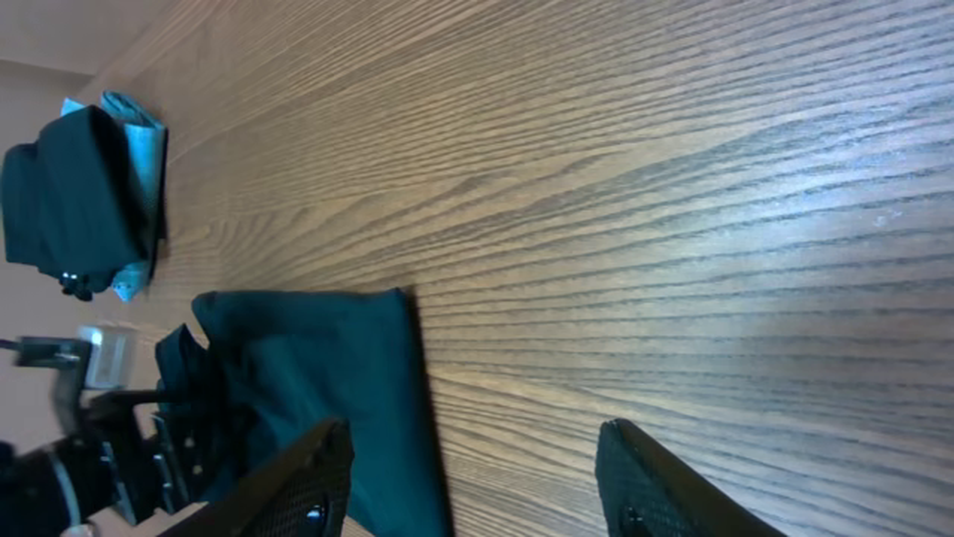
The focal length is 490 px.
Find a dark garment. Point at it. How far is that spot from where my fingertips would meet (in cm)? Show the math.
Where the fingertips would meet: pixel (471, 444), depth: about 9.5 cm
Dark garment: pixel (75, 221), depth: about 56.3 cm
Forward = object depth - fingertip depth = 56.3 - 9.5 = 46.8 cm
Right of the fingertips: about -46.7 cm
Down from the fingertips: about -8.8 cm
Straight-line distance = sqrt(forward^2 + right^2 + down^2) = sqrt(46.8^2 + (-46.7)^2 + (-8.8)^2) = 66.7 cm
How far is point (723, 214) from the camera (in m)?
0.208
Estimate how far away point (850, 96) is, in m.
0.179
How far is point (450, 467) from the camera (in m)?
0.320
